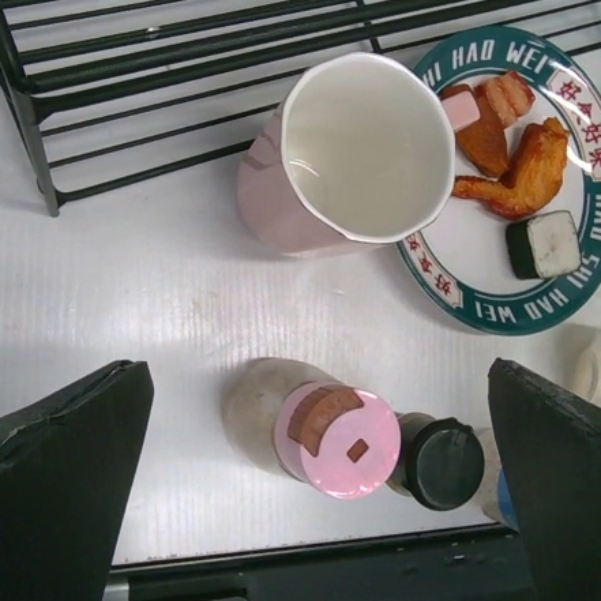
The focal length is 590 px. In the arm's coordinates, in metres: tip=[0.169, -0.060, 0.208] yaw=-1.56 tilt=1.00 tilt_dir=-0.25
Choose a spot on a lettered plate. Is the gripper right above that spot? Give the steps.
Lettered plate: at (453, 254)
Where the gripper would land: (187, 356)
Error right in the image ~ 0.169 m
Error up in the image ~ 0.067 m
Image right, in the arm's axes = (cos(yaw), sin(yaw)) = (cos(-1.56), sin(-1.56)) = (0.011, -1.000)
Image up, in the arm's axes = (-sin(yaw), cos(yaw)) = (1.000, 0.011)
Move = error right * image right + error up * image up = 0.169 * (0.011, -1.000) + 0.067 * (1.000, 0.011) = (0.069, -0.168) m
Target = tip + move = (0.169, -0.060) + (0.069, -0.168) = (0.238, -0.228) m
Distance to move = sqrt(0.069**2 + (-0.168)**2) = 0.182 m
Lined up (within 0.02 m)? 0.182 >= 0.02, so no
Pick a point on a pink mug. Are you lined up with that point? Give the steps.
Pink mug: at (349, 162)
Where the gripper would land: (187, 356)
Error right in the image ~ 0.074 m
Error up in the image ~ 0.104 m
Image right, in the arm's axes = (cos(yaw), sin(yaw)) = (cos(-1.56), sin(-1.56)) = (0.011, -1.000)
Image up, in the arm's axes = (-sin(yaw), cos(yaw)) = (1.000, 0.011)
Move = error right * image right + error up * image up = 0.074 * (0.011, -1.000) + 0.104 * (1.000, 0.011) = (0.105, -0.073) m
Target = tip + move = (0.169, -0.060) + (0.105, -0.073) = (0.274, -0.133) m
Distance to move = sqrt(0.105**2 + (-0.073)**2) = 0.128 m
Lined up (within 0.02 m)? 0.128 >= 0.02, so no
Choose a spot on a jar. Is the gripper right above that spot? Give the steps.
Jar: at (312, 428)
Where the gripper would land: (187, 356)
Error right in the image ~ 0.034 m
Error up in the image ~ -0.027 m
Image right, in the arm's axes = (cos(yaw), sin(yaw)) = (cos(-1.56), sin(-1.56)) = (0.011, -1.000)
Image up, in the arm's axes = (-sin(yaw), cos(yaw)) = (1.000, 0.011)
Move = error right * image right + error up * image up = 0.034 * (0.011, -1.000) + (-0.027) * (1.000, 0.011) = (-0.027, -0.034) m
Target = tip + move = (0.169, -0.060) + (-0.027, -0.034) = (0.142, -0.094) m
Distance to move = sqrt((-0.027)**2 + (-0.034)**2) = 0.043 m
Lined up (within 0.02 m)? 0.043 >= 0.02, so no
